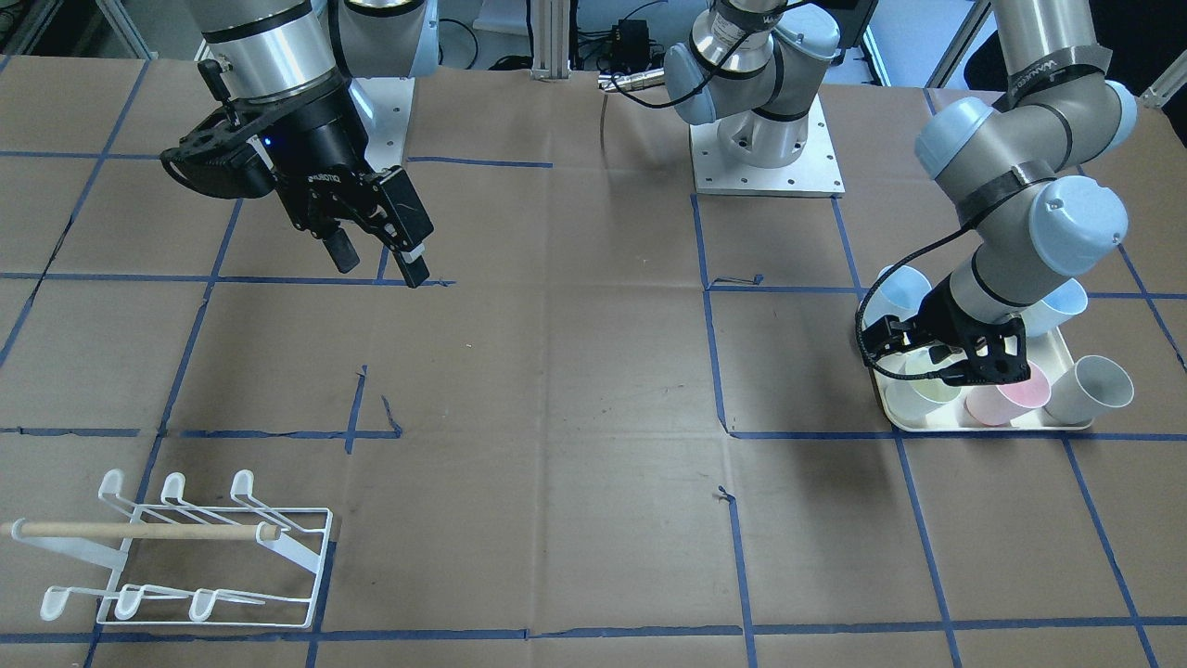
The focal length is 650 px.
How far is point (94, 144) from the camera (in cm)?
107.0
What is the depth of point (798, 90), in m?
0.976
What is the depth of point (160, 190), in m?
1.031
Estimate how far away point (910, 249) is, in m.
1.036
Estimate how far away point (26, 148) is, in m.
1.051
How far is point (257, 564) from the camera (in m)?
0.758
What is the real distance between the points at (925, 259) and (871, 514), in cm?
44.4
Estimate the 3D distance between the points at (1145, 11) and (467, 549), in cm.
235.3
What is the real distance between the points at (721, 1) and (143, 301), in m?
0.896
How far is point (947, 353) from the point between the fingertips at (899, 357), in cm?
5.5
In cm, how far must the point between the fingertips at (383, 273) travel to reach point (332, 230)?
6.0
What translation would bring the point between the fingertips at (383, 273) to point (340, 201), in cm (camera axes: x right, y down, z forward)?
-0.9, -4.9, -7.6
